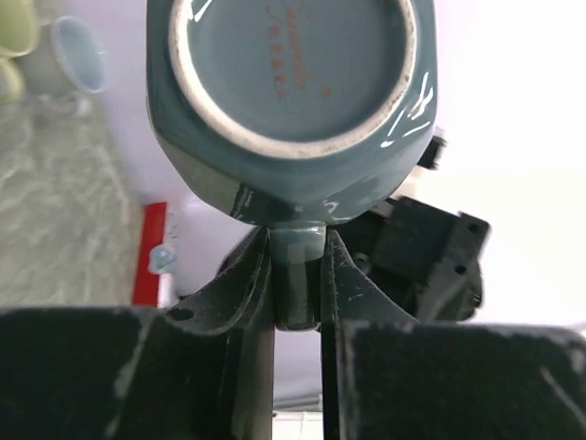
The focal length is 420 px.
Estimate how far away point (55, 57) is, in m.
0.431
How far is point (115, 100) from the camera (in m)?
0.685
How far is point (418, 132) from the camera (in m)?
0.112
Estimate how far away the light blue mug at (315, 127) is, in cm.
11.0
